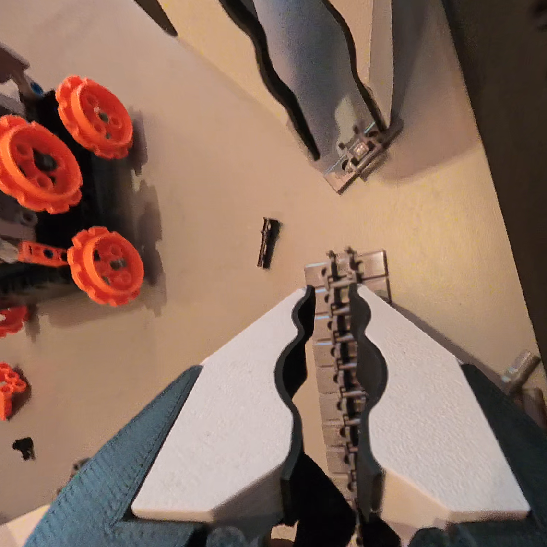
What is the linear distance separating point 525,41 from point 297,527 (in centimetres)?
20.3

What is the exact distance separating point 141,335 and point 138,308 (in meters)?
0.016

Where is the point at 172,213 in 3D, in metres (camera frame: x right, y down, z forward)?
(-0.054, -0.031, 0.232)

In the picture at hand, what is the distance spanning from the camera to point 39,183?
20.0cm

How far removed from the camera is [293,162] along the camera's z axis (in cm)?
19.4

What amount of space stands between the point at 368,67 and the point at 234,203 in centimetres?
9.3

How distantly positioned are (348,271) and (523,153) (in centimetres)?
7.9

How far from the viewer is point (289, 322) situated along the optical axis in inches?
4.36

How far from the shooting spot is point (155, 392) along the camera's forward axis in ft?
0.746

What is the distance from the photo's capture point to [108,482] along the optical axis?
0.223ft

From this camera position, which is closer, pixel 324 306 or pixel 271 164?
pixel 324 306

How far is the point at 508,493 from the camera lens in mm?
55

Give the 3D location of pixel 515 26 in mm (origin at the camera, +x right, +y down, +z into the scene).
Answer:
(81, -81, 130)

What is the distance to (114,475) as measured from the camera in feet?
0.227

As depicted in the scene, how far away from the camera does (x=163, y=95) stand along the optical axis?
9.55 inches
